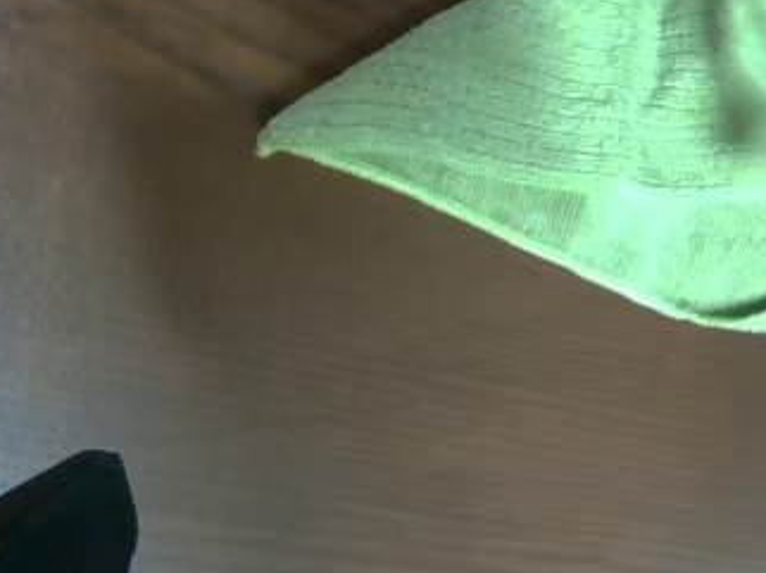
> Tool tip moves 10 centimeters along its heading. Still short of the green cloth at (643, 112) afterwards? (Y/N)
Y
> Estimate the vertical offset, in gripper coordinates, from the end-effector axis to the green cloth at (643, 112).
3.5 centimeters down
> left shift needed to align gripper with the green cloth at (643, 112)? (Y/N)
N
